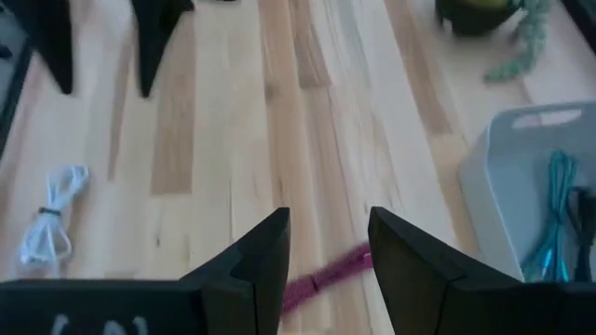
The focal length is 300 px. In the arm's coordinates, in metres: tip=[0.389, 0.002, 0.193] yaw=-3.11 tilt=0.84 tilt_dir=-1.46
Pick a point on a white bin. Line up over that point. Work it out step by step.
White bin: pixel (504, 168)
Going straight down, the gripper lands at: (331, 283)
Gap right in the image: about 0.182 m
Gap up in the image: about 0.109 m
Image right, in the arm's axes = (cos(yaw), sin(yaw)) = (cos(-3.11), sin(-3.11)) = (-1.000, -0.032)
Image up, in the arm's axes = (-sin(yaw), cos(yaw)) = (0.032, -1.000)
Move = gap right * image right + gap up * image up = 0.182 * (-1.000, -0.032) + 0.109 * (0.032, -1.000) = (-0.179, -0.115) m
New position = tip + move = (0.389, 0.002) + (-0.179, -0.115) = (0.210, -0.113) m
Length of the move = sqrt((-0.179)^2 + (-0.115)^2) = 0.213 m
Lined up before moving (within 0.02 m)? 0.213 >= 0.02, so no
